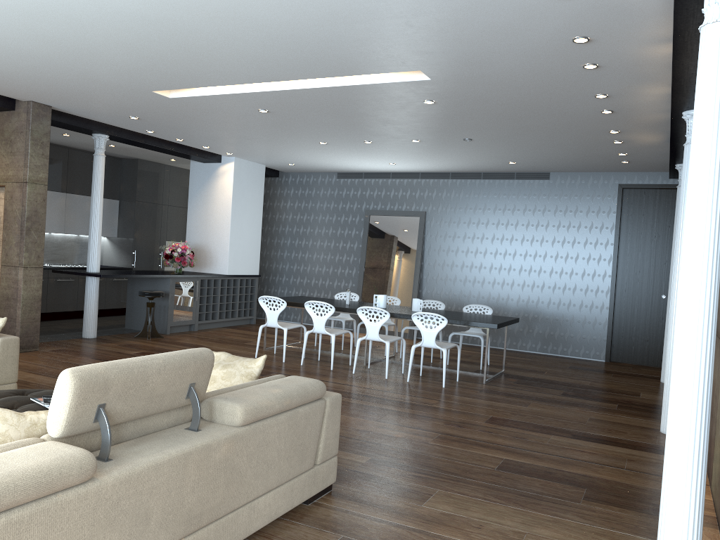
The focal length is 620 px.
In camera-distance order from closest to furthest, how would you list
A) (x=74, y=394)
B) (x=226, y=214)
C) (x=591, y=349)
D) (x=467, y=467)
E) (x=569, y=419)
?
1. (x=74, y=394)
2. (x=467, y=467)
3. (x=569, y=419)
4. (x=591, y=349)
5. (x=226, y=214)

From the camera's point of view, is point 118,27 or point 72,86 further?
point 72,86

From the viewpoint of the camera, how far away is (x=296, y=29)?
4.43m

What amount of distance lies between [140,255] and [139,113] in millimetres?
4901

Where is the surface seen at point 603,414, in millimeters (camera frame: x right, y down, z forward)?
(2426, 1439, 6209)

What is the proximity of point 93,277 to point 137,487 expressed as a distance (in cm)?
723

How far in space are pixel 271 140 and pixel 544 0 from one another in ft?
19.2

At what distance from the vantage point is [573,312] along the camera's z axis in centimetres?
1008

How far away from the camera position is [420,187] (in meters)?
11.3

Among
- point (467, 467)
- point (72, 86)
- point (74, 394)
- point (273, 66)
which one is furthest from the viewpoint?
point (72, 86)

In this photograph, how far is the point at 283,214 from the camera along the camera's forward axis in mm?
12558

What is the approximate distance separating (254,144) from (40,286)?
3610 mm

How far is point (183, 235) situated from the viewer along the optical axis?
1307 centimetres

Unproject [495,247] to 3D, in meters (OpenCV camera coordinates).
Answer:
(2.31, -0.39, 10.65)

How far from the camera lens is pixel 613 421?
19.5 ft

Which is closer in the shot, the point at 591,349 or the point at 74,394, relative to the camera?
the point at 74,394

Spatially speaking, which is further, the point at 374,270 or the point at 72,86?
the point at 374,270

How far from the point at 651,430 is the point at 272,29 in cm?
474

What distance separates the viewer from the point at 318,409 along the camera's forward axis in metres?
3.50

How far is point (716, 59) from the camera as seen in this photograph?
2876mm

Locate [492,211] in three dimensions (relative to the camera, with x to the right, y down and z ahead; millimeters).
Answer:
(2269, -1005, 10676)

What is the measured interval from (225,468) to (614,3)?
3342 millimetres

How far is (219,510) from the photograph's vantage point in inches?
108
